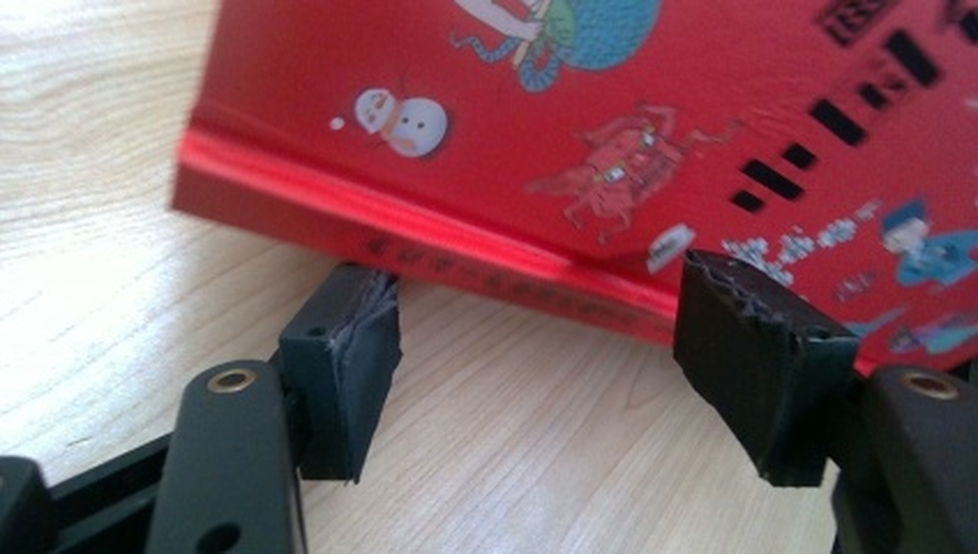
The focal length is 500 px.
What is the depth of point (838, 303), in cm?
14.5
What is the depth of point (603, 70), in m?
0.086
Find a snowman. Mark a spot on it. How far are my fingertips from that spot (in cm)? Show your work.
Where the fingertips would meet: pixel (533, 285), depth ≈ 11.2 cm
Snowman: pixel (409, 121), depth ≈ 10.1 cm
Forward = object depth - fingertip depth = 10.1 - 11.2 = -1.1 cm
Right of the fingertips ≈ -2.6 cm
Down from the fingertips ≈ -3.3 cm
Straight-line distance = √(forward² + right² + down²) = √((-1.1)² + (-2.6)² + (-3.3)²) = 4.3 cm
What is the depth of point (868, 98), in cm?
10.5
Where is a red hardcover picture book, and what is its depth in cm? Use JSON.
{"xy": [503, 146], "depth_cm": 10.6}
